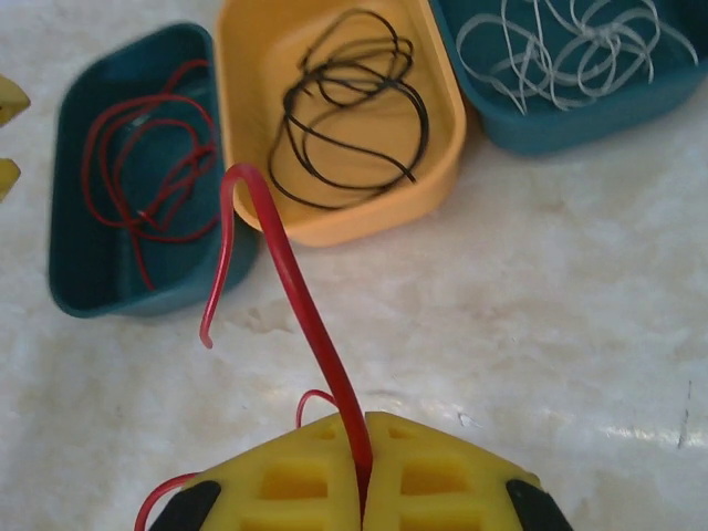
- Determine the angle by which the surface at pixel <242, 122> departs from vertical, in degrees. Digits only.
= 7
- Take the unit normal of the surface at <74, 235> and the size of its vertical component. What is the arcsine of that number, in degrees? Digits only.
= 7
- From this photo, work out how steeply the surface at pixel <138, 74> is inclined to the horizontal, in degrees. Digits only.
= 85
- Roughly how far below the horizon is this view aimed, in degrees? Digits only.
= 65
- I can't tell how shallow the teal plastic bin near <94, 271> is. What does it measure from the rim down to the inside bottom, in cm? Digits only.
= 6.4
